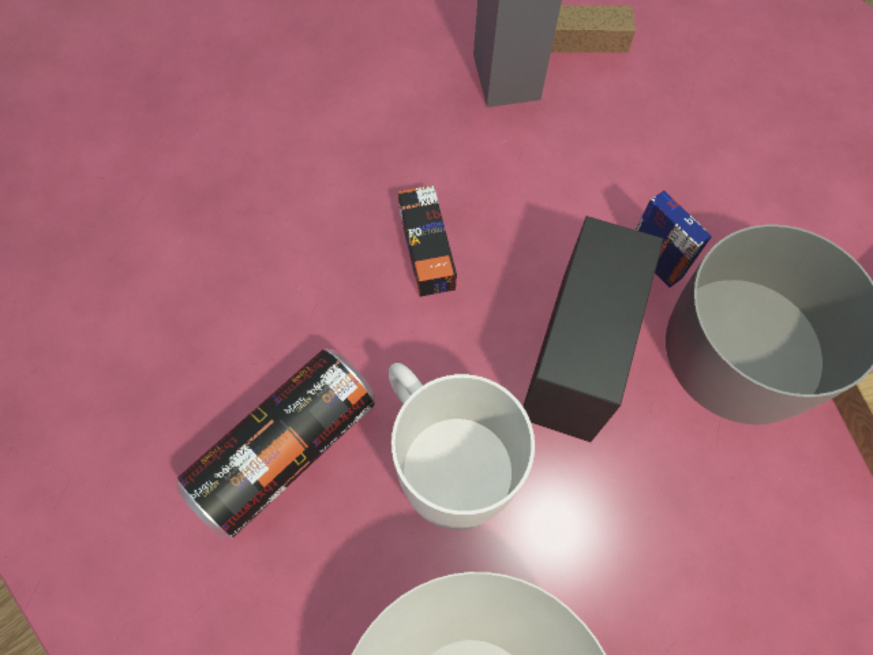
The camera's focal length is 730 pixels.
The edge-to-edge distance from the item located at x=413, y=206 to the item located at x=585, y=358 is 7.6 cm.
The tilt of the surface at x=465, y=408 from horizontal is 87 degrees.
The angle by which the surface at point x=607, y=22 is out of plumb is 88 degrees.
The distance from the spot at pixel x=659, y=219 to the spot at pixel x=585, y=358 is 14.3 cm.
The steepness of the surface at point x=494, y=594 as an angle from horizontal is 67 degrees.
